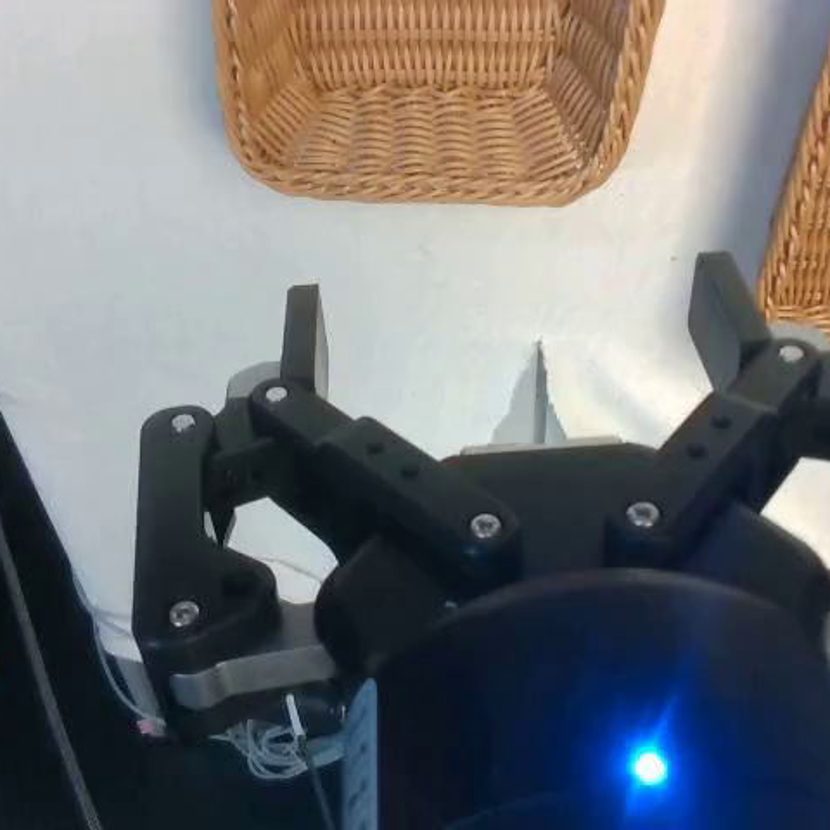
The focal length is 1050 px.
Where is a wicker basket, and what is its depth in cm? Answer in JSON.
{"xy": [502, 102], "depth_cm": 55.6}
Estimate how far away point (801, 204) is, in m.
0.54
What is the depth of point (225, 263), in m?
0.65
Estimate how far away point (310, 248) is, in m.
0.64
